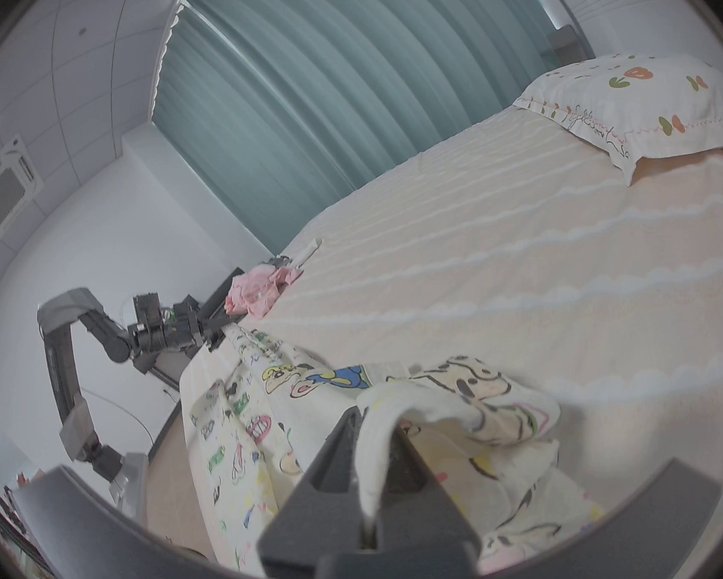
Find the distance between the surface at <270, 208> and the camera. (Unit: metres)
2.16 metres

In this picture, how far from the camera is the surface at <203, 175> (metres)?
2.09 metres

Does the surface at <359, 133> appear deeper in the image than the surface at <276, 174>? (yes/no)
no

Compute the depth of the surface at <541, 241> in camera coordinates. (Unit: metres)
0.18 metres

